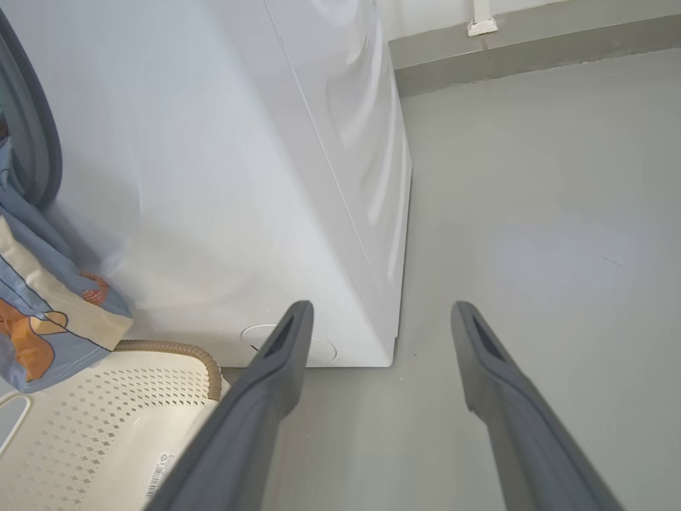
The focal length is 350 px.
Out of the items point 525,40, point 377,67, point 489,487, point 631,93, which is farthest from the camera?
point 525,40

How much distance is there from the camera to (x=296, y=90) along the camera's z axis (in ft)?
0.703

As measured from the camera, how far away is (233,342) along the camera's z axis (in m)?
0.414

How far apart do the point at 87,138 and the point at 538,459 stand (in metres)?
0.292

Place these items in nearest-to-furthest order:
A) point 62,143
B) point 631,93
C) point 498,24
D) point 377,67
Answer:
point 62,143 → point 377,67 → point 631,93 → point 498,24

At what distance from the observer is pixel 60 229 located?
1.053ft

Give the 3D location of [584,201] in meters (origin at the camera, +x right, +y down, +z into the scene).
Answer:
(0.365, -0.080, 0.484)

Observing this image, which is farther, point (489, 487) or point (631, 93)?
point (631, 93)

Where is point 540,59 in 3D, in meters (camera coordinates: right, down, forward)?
(0.446, -0.438, 0.721)

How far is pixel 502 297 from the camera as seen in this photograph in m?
0.436

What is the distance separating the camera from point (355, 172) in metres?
0.316

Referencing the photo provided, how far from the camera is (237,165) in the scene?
0.690 ft

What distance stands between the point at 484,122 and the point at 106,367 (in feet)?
2.477

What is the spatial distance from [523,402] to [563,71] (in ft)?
2.967

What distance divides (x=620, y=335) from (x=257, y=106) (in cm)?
43.1

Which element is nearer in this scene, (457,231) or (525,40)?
(457,231)

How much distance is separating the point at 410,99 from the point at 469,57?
16.1 cm

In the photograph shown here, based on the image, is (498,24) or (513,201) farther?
(498,24)

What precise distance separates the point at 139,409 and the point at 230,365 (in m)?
0.149

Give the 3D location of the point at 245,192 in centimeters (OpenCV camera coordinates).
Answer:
(-5.9, -4.0, 22.6)

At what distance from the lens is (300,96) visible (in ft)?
0.720

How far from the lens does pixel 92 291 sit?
1.108ft

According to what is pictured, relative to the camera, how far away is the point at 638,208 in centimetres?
44.7
